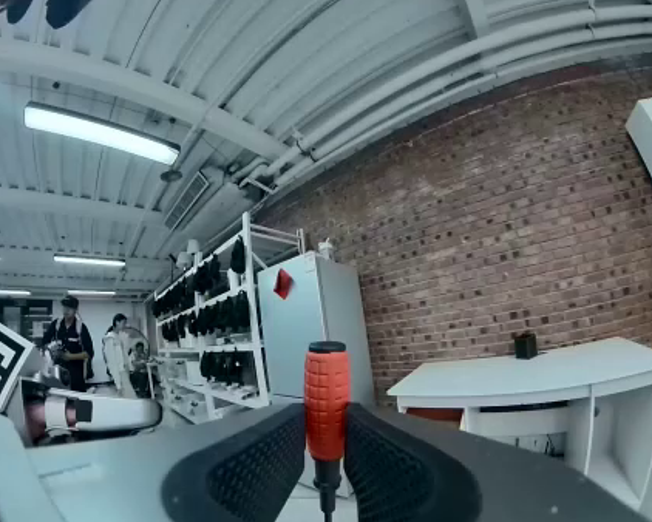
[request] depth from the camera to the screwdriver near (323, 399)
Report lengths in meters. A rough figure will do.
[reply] I'd say 0.10 meters.
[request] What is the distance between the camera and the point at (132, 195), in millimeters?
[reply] It's about 2514 millimeters away.
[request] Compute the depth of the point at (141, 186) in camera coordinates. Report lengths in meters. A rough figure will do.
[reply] It's roughly 2.41 meters from the lens.
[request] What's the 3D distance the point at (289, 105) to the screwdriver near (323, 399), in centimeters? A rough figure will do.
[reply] Best guess: 230 centimeters.
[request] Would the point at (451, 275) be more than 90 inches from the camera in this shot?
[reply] no
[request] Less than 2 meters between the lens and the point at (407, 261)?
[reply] yes
